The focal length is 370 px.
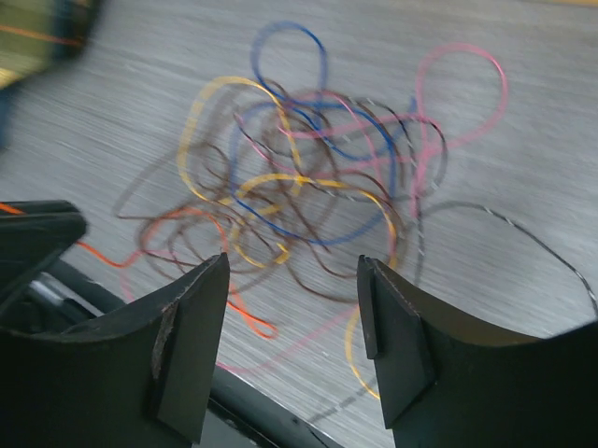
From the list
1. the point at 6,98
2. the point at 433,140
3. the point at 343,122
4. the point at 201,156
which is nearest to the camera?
the point at 433,140

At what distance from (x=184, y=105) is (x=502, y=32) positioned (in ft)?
0.835

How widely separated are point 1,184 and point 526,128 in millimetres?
554

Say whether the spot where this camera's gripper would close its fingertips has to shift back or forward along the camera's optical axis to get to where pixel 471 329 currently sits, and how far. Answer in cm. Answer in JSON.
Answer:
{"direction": "back", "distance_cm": 7.4}

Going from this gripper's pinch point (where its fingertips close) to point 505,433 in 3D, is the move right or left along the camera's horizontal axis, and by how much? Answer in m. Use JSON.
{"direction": "right", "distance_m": 0.033}

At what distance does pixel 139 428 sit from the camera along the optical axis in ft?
0.245

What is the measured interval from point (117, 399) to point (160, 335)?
0.017 meters

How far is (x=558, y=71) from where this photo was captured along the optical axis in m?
0.218

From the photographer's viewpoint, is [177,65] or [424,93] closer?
[424,93]

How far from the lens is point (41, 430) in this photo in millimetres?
49

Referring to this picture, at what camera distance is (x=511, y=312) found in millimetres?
227

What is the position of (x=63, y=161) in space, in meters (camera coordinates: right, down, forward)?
(-0.261, -0.069, 0.399)

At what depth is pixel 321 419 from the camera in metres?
0.276

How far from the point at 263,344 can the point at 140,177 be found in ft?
0.646

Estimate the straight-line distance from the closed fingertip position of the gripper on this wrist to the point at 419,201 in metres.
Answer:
0.135

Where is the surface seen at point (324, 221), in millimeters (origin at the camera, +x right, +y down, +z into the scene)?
(18, -1, 276)

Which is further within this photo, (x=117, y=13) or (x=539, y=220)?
(x=117, y=13)

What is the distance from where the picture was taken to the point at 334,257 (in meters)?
0.273

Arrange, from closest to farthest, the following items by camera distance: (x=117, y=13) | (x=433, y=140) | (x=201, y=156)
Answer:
(x=433, y=140) → (x=201, y=156) → (x=117, y=13)

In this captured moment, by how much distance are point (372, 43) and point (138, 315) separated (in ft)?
0.824

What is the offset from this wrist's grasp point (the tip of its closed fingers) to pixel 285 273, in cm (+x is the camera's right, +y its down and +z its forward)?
(-0.9, 2.1, 13.9)

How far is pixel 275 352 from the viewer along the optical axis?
0.959ft

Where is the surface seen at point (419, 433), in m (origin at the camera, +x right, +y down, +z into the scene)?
(0.027, 0.048, 0.082)

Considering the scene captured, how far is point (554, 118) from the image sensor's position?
0.218 m

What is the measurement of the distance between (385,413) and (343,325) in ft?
0.523

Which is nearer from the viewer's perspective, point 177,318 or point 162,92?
point 177,318

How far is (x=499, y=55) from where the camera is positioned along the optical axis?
230 mm
